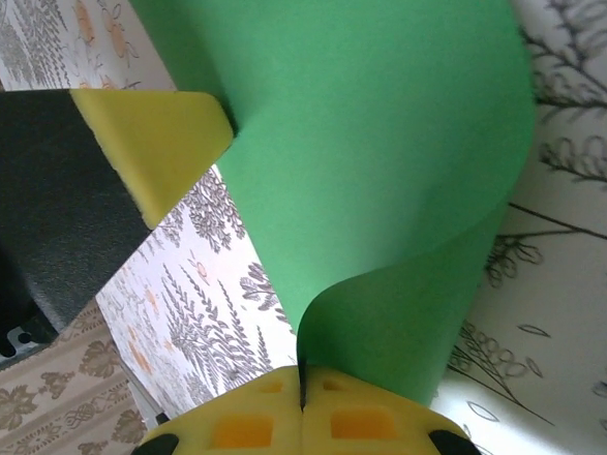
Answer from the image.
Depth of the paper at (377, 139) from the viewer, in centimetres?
around 8.0 centimetres
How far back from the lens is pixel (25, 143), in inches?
around 3.3 inches
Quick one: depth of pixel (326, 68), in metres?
around 0.083 metres
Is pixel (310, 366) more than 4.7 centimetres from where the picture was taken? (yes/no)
yes
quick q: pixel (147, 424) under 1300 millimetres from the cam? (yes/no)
yes
